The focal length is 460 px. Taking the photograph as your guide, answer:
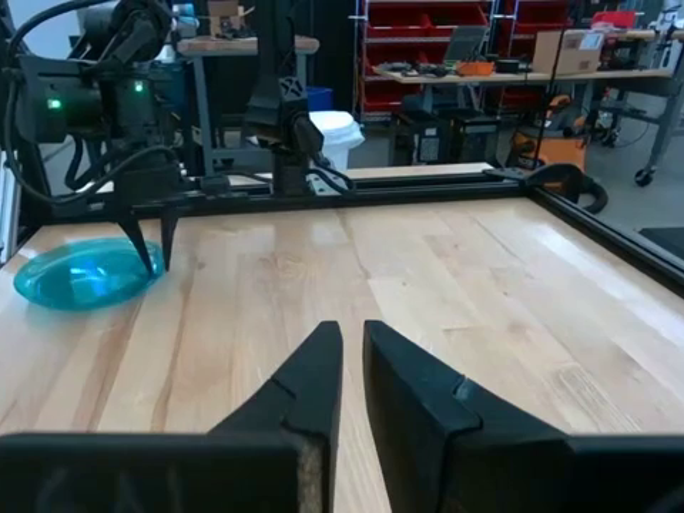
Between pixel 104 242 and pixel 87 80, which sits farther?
pixel 104 242

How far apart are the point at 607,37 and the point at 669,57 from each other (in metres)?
0.432

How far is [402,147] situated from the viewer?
3075 mm

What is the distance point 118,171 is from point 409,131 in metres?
2.688

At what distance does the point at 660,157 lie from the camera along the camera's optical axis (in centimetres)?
326.1

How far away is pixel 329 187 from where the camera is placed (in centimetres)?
69.3

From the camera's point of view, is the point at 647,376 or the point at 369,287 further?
the point at 369,287

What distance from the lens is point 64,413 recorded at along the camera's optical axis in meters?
0.314

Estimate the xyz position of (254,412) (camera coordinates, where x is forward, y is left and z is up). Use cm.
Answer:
(6.2, 1.2, -2.1)

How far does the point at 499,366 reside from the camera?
0.378 m

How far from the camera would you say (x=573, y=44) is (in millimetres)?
2739

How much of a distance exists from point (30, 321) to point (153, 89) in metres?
0.253

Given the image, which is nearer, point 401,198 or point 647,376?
point 647,376

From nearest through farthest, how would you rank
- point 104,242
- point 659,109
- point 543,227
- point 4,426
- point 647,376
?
point 4,426 < point 647,376 < point 104,242 < point 543,227 < point 659,109

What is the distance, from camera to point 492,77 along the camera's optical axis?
9.224ft

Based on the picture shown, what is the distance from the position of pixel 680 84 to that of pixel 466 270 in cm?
340.8

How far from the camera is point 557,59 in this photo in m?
2.735

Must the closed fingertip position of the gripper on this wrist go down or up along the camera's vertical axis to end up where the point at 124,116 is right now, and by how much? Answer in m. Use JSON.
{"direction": "up", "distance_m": 0.154}

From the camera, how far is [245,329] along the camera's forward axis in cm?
41.1

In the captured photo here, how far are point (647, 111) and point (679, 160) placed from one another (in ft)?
1.573

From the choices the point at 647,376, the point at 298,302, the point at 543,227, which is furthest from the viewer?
the point at 543,227

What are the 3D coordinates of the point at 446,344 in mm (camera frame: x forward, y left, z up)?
(402, -89, -75)

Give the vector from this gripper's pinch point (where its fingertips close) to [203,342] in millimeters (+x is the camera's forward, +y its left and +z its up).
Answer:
(283, 123, -56)

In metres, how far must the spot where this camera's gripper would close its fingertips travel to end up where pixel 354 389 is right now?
0.253

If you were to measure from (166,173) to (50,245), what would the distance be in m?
0.236

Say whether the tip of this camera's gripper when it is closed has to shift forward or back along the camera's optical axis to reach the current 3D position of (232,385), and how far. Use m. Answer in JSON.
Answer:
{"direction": "forward", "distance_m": 0.239}

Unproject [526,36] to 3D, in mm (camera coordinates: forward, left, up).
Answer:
(3832, -1483, 1780)
